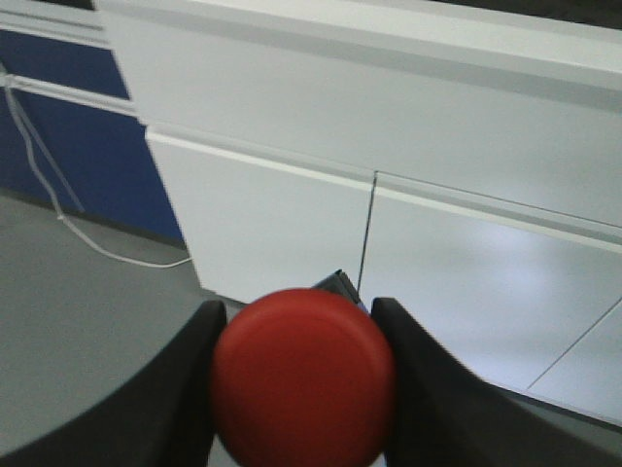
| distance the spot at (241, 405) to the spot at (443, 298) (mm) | 736 |
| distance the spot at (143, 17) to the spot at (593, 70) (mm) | 466 |
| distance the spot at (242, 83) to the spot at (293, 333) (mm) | 520 |
